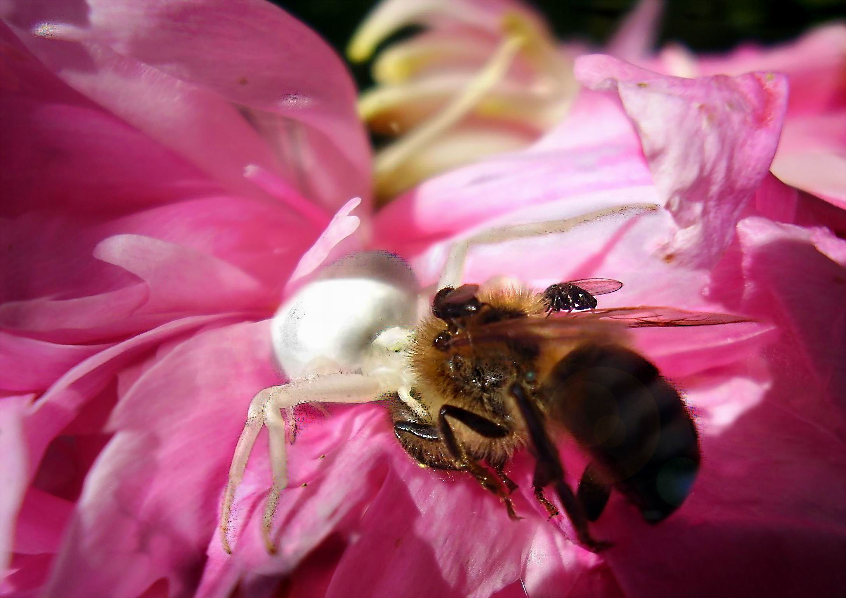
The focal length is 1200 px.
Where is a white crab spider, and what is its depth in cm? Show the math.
Location: (352, 346)
Edges: (220, 518), (650, 203)
Size in the image = √((650 - 220)² + (518 - 203)²) = 533 px
Real size ≈ 2.1 cm
Depth = focal length · real size / size in the image = 1200 · 2.1 / 533 = 4.7 cm
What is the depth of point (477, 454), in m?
0.046
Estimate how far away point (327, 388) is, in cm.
4.5
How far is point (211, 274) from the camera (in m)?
0.048
